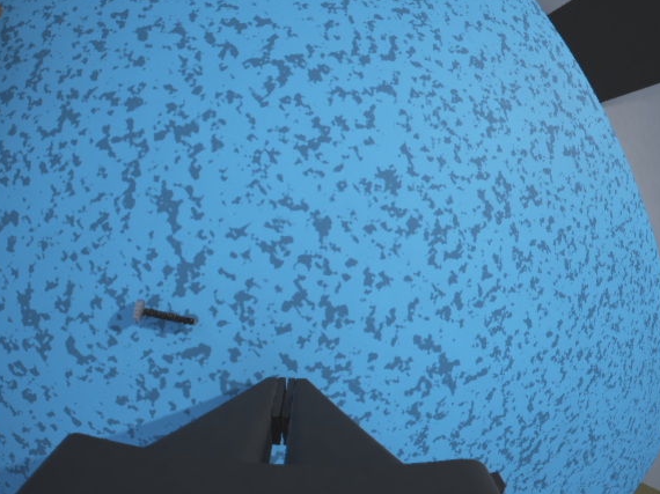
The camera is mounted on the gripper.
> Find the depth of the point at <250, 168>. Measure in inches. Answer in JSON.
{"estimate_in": 4.7}
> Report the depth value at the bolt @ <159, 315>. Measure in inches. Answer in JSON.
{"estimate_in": 4.2}
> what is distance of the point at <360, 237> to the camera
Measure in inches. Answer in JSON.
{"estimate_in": 5.1}
